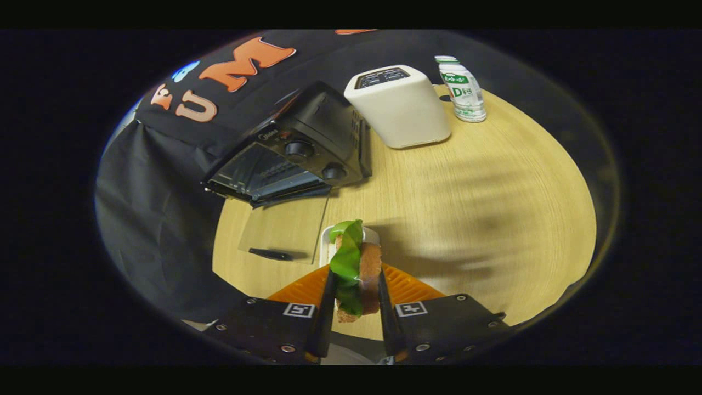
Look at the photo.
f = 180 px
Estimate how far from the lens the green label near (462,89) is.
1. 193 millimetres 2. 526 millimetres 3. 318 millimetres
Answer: 1. 193 millimetres
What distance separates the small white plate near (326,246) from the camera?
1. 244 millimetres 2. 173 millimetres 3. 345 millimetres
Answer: 1. 244 millimetres
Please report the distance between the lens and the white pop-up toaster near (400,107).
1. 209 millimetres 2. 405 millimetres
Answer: 1. 209 millimetres
